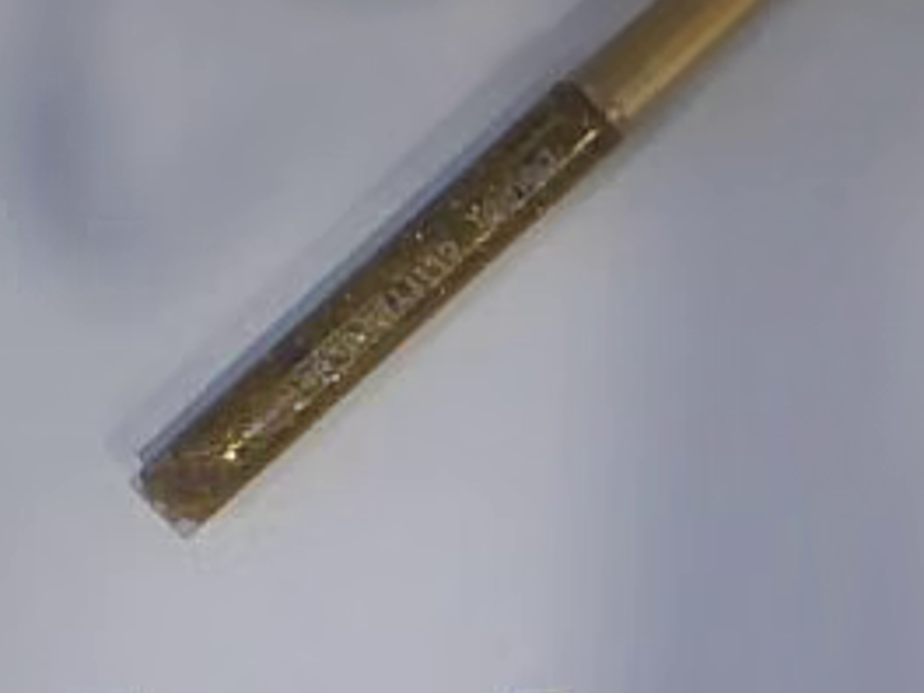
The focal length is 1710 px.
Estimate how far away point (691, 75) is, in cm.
27.4
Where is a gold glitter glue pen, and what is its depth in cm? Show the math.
Position in the image: (575, 127)
Opposite edges: (427, 202), (485, 267)
Span in pixels = √((485 − 427)² + (267 − 202)²) = 87 px
Physical span ≈ 1.4 cm
Depth = focal length × physical span / span in pixels = 1710 × 1.4 / 87 = 27.5 cm
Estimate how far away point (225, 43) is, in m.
0.28
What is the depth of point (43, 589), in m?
0.30
